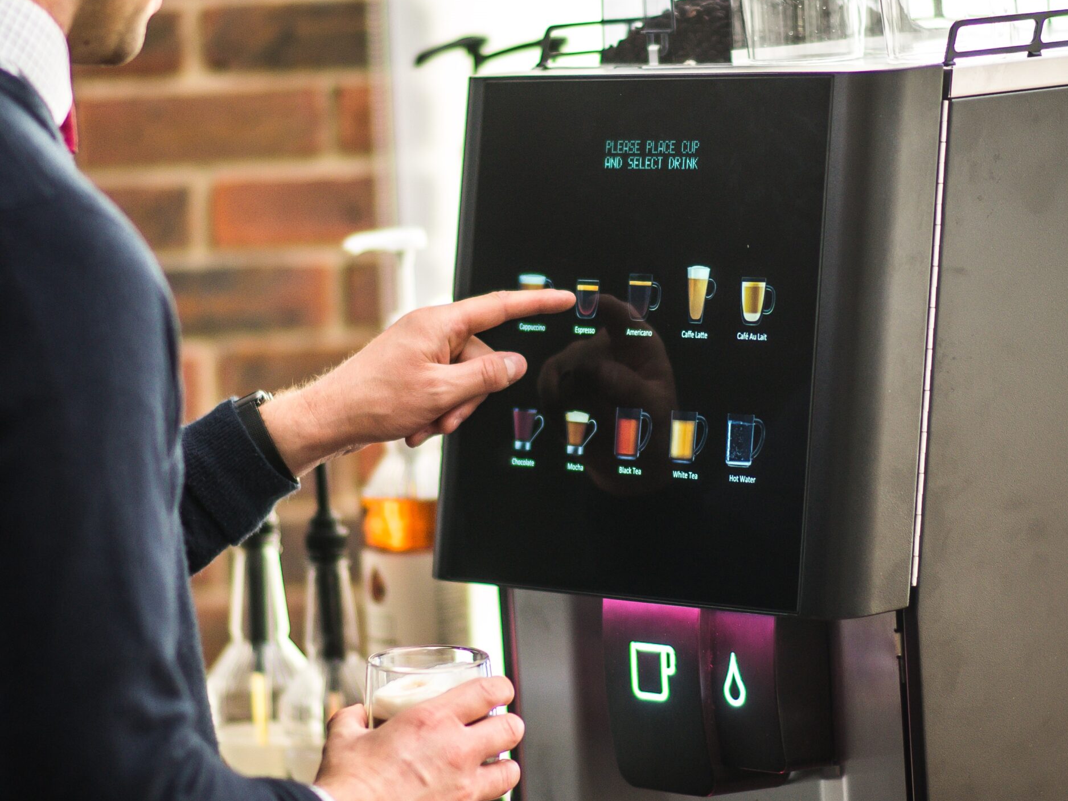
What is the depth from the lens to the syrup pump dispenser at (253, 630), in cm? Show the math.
Edge pixels: (275, 514), (235, 769)
Real span parallel to the image plane ≈ 20.9 cm
Span in pixels = √((275 − 235)² + (769 − 514)²) = 258 px
Focal length ≈ 3960 px
Distance from the camera = focal length × real span / span in pixels = 3960 × 20.9 / 258 = 320.8 cm
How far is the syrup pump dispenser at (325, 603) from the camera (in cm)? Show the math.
Edge pixels: (329, 490), (287, 770)
Real span parallel to the image plane ≈ 22.3 cm
Span in pixels = √((329 − 287)² + (770 − 490)²) = 283 px
Distance from the camera = focal length × real span / span in pixels = 3960 × 22.3 / 283 = 312.0 cm
